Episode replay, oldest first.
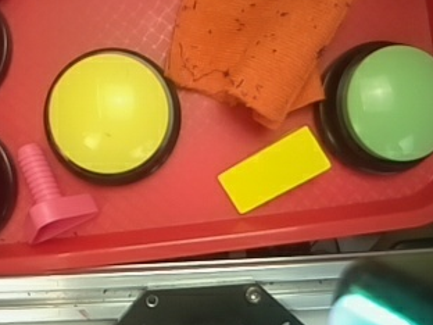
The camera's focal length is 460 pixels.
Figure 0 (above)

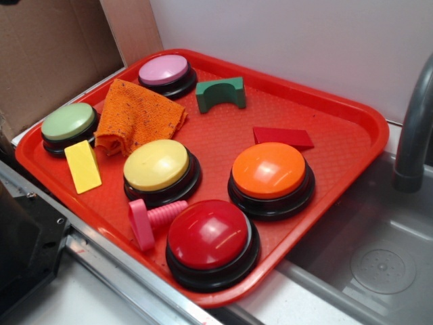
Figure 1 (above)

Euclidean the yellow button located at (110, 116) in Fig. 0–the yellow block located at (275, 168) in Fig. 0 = 11 centimeters.
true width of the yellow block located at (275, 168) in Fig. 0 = 3 centimeters.
